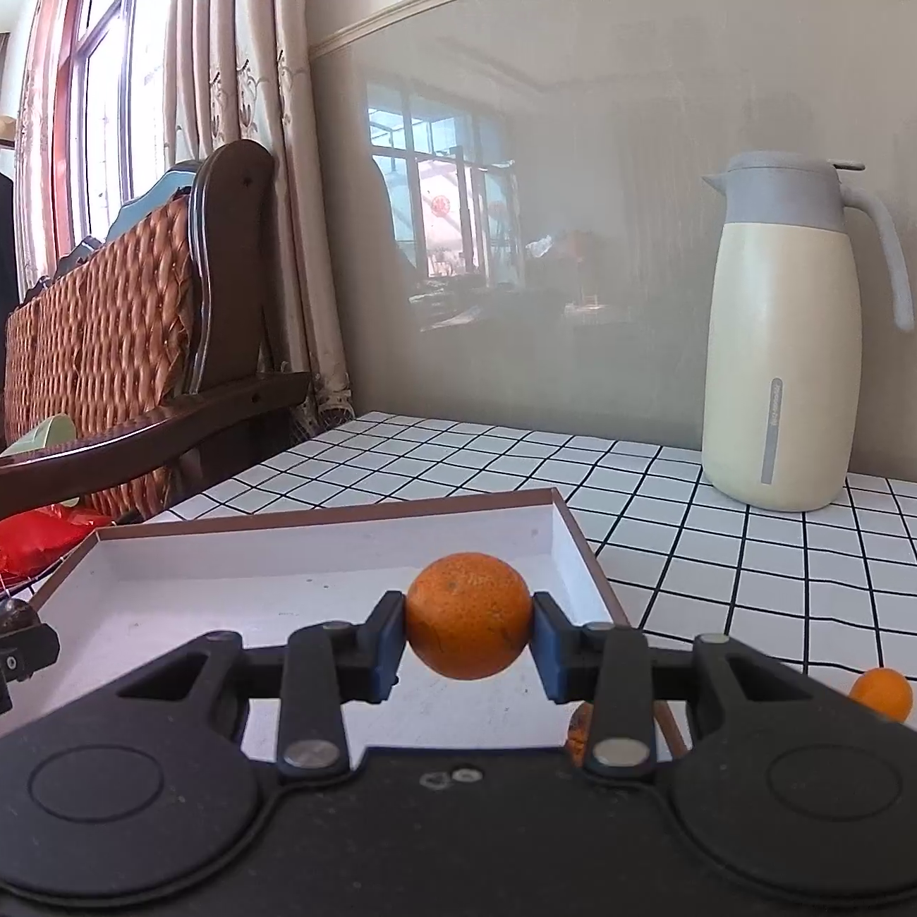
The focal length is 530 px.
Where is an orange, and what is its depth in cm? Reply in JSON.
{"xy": [469, 616], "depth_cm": 11.8}
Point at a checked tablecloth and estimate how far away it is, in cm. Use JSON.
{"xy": [799, 565], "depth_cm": 29.4}
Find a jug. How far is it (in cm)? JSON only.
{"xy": [781, 339], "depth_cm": 31.3}
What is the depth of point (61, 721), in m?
0.050
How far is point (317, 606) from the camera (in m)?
0.302
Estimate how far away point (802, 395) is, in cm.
31.7
